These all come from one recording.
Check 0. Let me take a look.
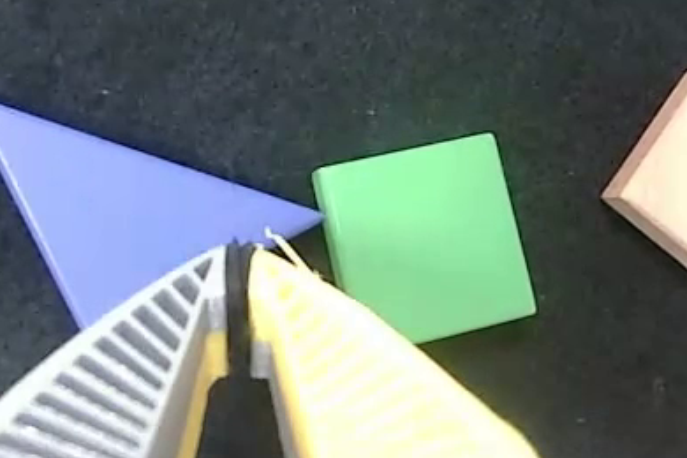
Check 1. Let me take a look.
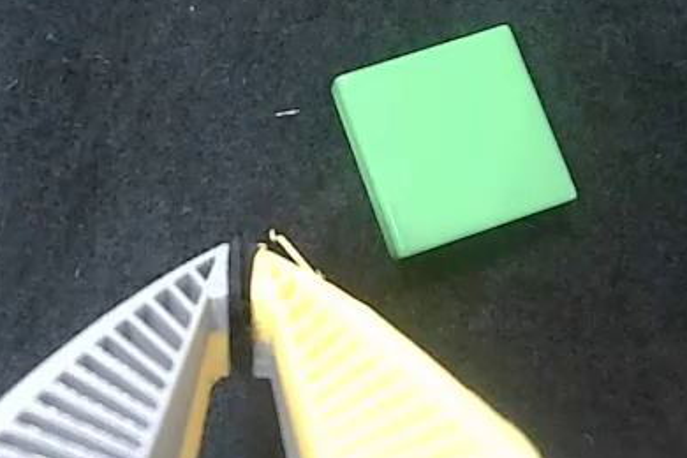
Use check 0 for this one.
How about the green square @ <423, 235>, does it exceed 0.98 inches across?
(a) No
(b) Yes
b
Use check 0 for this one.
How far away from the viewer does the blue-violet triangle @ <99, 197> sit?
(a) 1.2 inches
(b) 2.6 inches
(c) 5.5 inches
c
